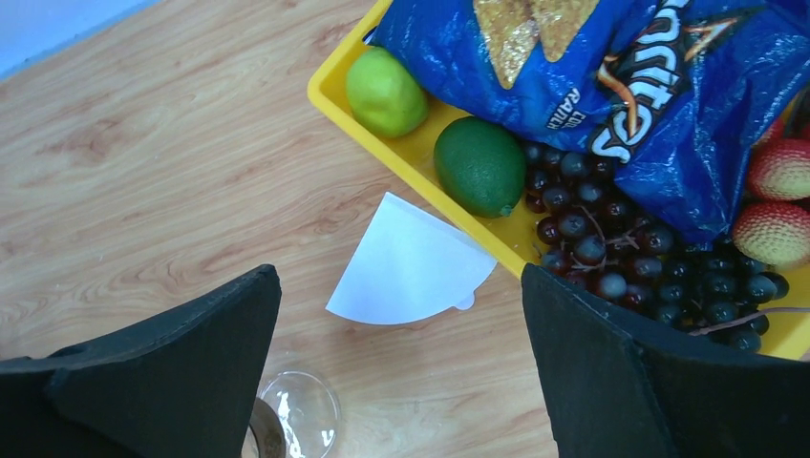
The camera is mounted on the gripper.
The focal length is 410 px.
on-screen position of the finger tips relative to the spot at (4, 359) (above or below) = above
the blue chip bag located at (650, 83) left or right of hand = right
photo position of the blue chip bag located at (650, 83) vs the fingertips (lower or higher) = higher
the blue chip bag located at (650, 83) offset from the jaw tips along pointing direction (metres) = 0.13
